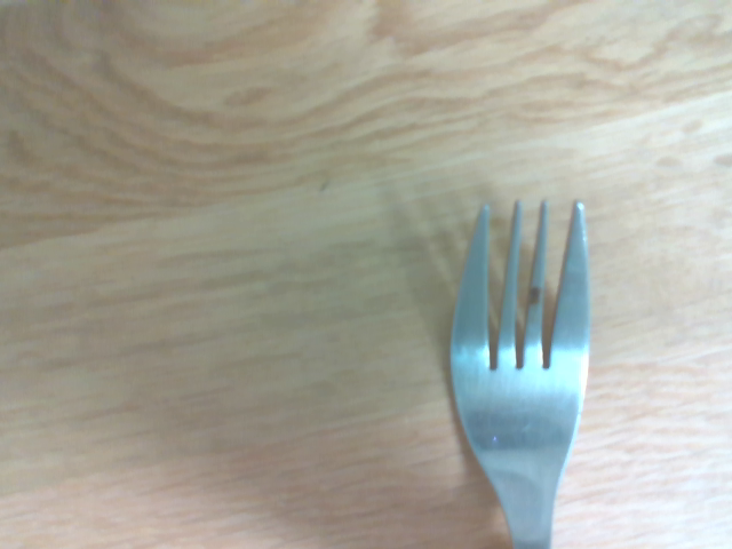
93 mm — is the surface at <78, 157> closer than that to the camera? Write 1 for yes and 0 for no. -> 0
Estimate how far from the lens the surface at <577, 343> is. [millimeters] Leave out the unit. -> 142
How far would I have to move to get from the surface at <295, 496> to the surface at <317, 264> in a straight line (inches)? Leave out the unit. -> 1.9
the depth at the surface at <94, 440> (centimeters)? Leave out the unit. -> 14.5
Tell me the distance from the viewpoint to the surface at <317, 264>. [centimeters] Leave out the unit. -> 14.6
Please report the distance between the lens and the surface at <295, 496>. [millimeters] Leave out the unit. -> 145
